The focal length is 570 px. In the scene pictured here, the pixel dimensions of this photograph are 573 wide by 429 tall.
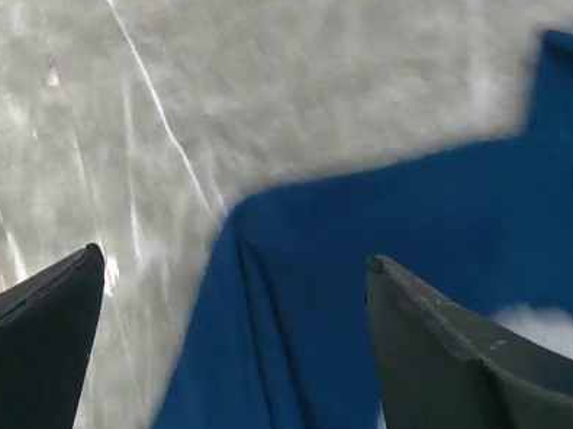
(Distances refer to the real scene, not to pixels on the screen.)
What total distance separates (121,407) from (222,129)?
0.153 m

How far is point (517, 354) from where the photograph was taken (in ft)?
0.284

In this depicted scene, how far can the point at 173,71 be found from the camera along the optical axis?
0.990 feet

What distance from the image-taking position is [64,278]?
11.8cm

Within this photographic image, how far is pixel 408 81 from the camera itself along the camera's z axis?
0.326m

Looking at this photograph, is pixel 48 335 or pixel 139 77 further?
pixel 139 77

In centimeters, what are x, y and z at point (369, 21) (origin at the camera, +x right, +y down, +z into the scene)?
(4.7, -11.1, 32.4)

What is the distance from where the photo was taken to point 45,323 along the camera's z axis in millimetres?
108

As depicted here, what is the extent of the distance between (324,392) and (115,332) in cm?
11.1

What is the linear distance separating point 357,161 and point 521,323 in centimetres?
12.9

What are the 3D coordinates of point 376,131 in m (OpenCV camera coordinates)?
(0.050, -0.047, 0.320)

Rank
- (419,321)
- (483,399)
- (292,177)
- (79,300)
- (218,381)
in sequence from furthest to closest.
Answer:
(292,177), (218,381), (79,300), (419,321), (483,399)

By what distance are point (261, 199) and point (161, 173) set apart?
55 millimetres

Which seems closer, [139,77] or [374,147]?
[139,77]

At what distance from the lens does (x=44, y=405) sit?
0.356 ft

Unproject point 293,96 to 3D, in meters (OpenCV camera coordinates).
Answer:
(0.004, -0.065, 0.313)

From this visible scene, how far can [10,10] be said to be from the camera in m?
0.288

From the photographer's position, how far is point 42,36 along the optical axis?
0.290 meters

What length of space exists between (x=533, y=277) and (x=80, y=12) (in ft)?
0.945

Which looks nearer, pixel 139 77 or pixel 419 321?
pixel 419 321

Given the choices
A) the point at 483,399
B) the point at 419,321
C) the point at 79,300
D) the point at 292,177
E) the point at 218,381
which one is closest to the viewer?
the point at 483,399

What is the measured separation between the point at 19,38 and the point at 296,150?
158mm

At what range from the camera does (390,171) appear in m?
0.317
